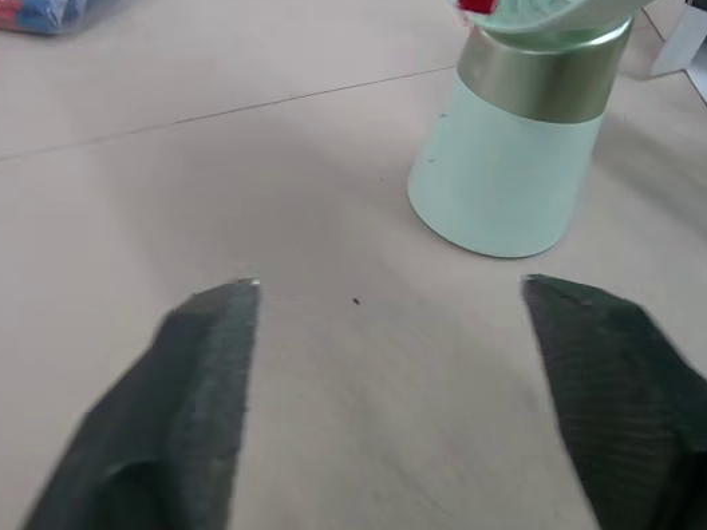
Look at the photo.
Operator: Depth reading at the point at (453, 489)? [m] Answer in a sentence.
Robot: It's 0.162 metres away.
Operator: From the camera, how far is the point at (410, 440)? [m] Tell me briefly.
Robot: 0.173 metres.
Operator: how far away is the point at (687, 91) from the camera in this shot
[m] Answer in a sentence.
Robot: The depth is 0.418 metres.
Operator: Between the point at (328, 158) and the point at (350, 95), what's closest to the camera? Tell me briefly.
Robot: The point at (328, 158), by the look of it.
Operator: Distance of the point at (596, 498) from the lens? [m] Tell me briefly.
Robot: Looks like 0.076 metres.
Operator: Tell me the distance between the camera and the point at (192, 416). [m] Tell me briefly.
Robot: About 0.064 metres.
